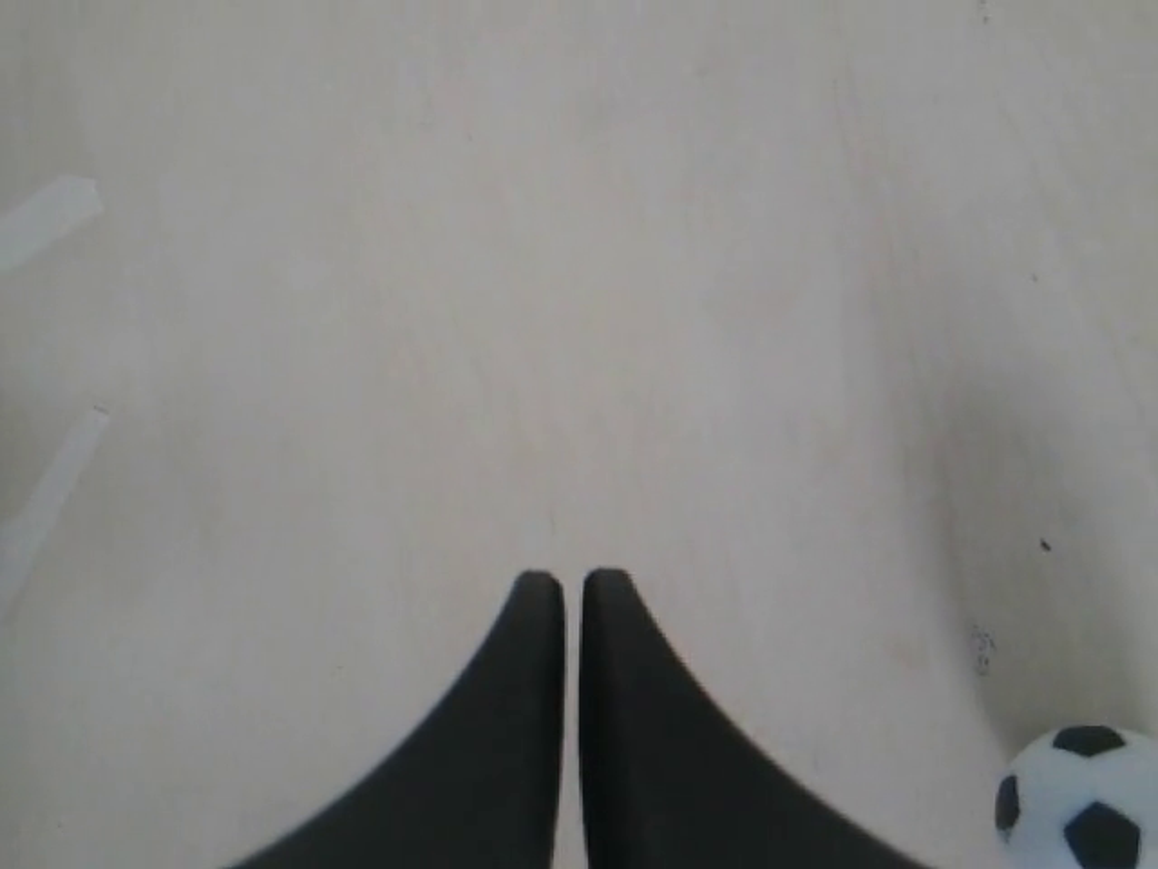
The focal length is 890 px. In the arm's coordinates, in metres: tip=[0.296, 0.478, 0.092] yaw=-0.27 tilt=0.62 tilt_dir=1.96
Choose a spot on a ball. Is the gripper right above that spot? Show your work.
Ball: pixel (1079, 792)
Where the gripper would land: (720, 586)
Error right in the picture ≈ 0.064 m
Error up in the picture ≈ -0.027 m
Picture right, in the arm's axes = (cos(yaw), sin(yaw)) = (cos(-0.27), sin(-0.27)) = (0.964, -0.267)
Picture up, in the arm's axes = (-sin(yaw), cos(yaw)) = (0.267, 0.964)
Move = error right * picture right + error up * picture up = 0.064 * (0.964, -0.267) + (-0.027) * (0.267, 0.964) = (0.054, -0.043) m
Target = tip + move = (0.296, 0.478) + (0.054, -0.043) = (0.350, 0.435) m
Distance to move = sqrt(0.054^2 + (-0.043)^2) = 0.069 m
Lined up (within 0.02 m)? 0.069 >= 0.02, so no
